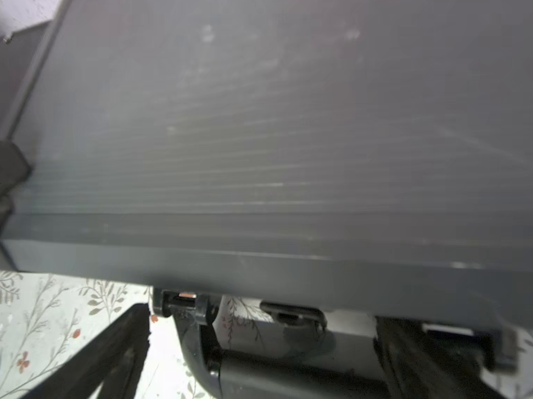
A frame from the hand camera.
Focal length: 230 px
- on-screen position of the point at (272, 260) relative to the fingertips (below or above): above
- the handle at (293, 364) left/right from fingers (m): right 0.015
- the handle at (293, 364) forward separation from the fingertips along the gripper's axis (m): 0.009
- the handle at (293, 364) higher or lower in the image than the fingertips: lower
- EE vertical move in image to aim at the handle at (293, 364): down
